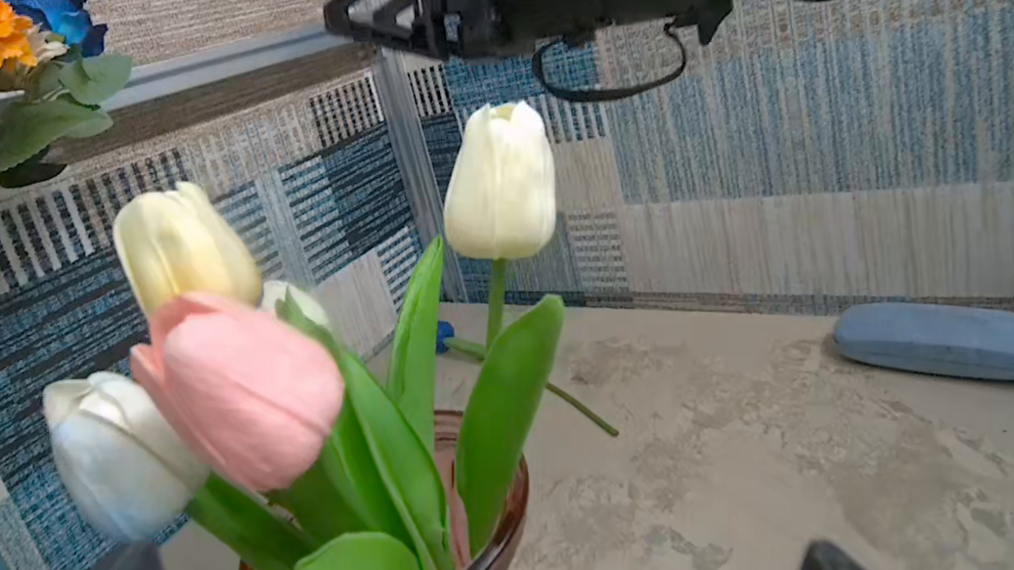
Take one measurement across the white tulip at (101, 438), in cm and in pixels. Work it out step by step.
Real size ≈ 4.5 cm
Edge pixels: (57, 382), (169, 522)
Size in the image = √((169 − 57)² + (522 − 382)²) = 179 px
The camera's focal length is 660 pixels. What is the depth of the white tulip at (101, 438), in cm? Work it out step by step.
Depth = focal length × real size / size in the image = 660 × 4.5 / 179 = 16.6 cm
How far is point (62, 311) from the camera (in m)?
0.592
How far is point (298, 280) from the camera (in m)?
0.800
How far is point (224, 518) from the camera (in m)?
0.192
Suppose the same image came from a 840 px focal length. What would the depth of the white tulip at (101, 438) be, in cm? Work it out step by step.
Depth = focal length × real size / size in the image = 840 × 4.5 / 179 = 21.1 cm
